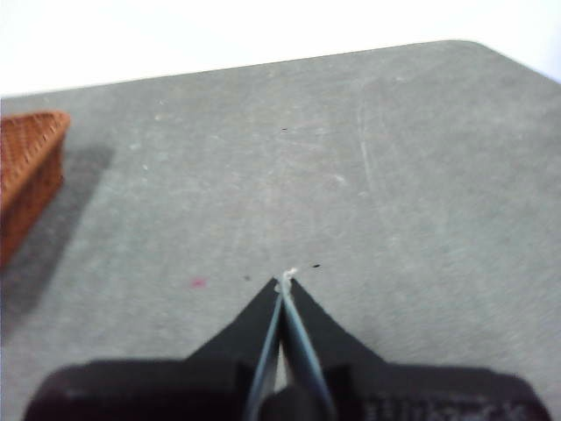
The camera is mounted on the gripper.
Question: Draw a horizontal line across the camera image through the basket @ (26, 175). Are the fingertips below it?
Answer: Yes.

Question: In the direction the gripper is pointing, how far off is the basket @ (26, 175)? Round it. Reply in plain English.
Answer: Moving straight along its axis, the tool tip reaches the level of the basket @ (26, 175) after 8 inches.

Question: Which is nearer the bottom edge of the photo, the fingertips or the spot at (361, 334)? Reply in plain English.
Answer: The spot at (361, 334) is nearer the bottom of the photo than the fingertips.

